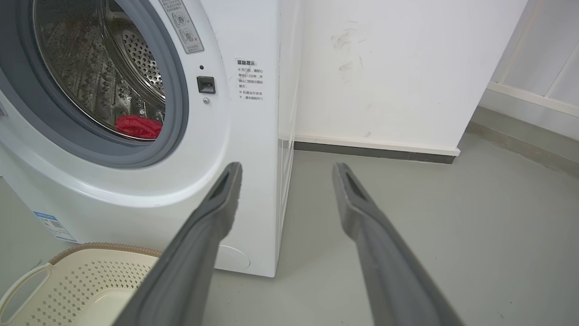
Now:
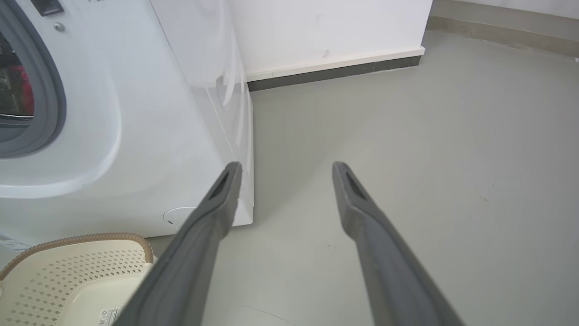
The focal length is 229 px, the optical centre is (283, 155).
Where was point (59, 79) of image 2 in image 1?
[185, 129]
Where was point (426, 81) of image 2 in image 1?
[457, 180]
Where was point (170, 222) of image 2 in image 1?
hidden
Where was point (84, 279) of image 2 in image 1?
[110, 285]
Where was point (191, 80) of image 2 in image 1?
[279, 154]
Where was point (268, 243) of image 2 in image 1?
[284, 300]
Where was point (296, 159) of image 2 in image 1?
[324, 225]
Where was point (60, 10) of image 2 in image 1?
[213, 92]
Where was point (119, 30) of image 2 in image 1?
[250, 116]
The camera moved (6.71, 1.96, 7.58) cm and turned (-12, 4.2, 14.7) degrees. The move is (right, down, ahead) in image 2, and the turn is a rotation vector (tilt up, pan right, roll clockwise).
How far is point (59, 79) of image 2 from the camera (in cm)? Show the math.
Match in image 1: (185, 129)
Lens distortion: too large to triangulate
Depth ≈ 25.0 cm
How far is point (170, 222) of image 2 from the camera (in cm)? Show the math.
Match in image 1: hidden, so can't triangulate
Depth ≈ 47.2 cm
